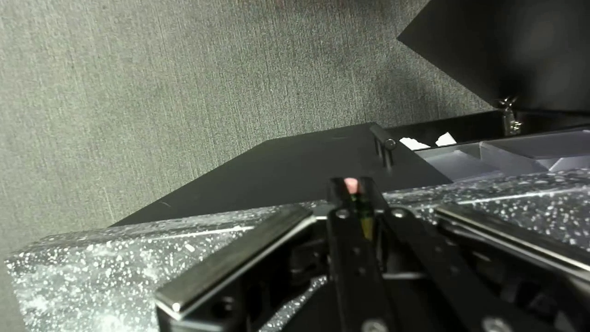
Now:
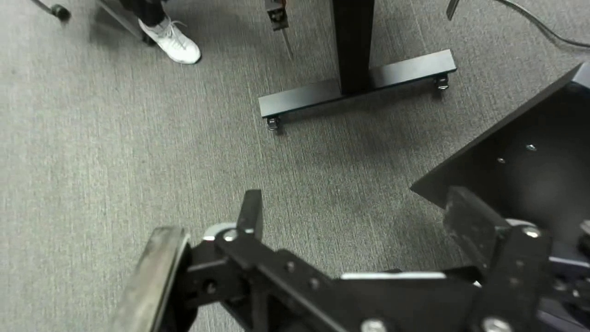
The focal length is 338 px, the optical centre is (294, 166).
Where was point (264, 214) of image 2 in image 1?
[243, 68]
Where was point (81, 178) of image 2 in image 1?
[37, 25]
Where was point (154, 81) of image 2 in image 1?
out of view
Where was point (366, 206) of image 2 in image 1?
[349, 59]
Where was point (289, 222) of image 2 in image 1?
[268, 76]
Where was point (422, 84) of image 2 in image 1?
out of view
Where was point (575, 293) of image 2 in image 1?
on the gripper
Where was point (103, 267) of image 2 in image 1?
[82, 121]
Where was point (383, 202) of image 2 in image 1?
[367, 55]
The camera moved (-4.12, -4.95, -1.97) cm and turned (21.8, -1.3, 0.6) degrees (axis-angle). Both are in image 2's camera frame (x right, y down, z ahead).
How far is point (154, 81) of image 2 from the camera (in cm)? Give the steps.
Same point in image 1: out of view, so can't triangulate
Depth ≈ 127.3 cm
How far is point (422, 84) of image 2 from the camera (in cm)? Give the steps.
Same point in image 1: out of view, so can't triangulate
Depth ≈ 110.1 cm
